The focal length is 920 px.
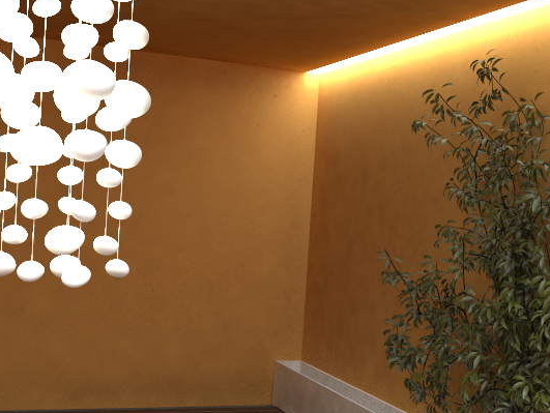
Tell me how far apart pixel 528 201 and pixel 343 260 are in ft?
9.43

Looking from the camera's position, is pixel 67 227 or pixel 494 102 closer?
pixel 67 227

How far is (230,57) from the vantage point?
7759mm

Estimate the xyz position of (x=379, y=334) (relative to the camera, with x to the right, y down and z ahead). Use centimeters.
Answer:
(78, 96, 681)

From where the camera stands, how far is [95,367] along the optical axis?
7.70 metres

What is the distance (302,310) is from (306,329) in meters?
0.18

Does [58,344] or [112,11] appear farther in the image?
[58,344]

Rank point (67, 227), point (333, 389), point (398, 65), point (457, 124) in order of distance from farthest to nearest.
1. point (333, 389)
2. point (398, 65)
3. point (457, 124)
4. point (67, 227)

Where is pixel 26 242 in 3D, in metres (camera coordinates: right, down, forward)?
(-1.99, 0.29, 7.51)

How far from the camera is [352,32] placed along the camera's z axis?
6311 mm

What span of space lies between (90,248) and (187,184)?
978 mm

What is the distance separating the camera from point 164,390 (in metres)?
7.90

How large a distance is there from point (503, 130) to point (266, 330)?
3623 mm

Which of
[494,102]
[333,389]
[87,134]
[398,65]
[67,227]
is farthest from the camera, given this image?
[333,389]

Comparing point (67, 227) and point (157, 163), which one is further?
point (157, 163)

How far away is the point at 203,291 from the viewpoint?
8.00m

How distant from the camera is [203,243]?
26.2 ft

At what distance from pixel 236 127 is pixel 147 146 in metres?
0.80

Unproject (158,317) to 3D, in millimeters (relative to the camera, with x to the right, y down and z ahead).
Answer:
(-985, 946, 7870)

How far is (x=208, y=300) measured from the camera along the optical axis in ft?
26.3

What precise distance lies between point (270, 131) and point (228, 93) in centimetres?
50

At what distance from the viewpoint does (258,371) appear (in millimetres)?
8173

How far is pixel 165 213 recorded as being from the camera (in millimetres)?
7875
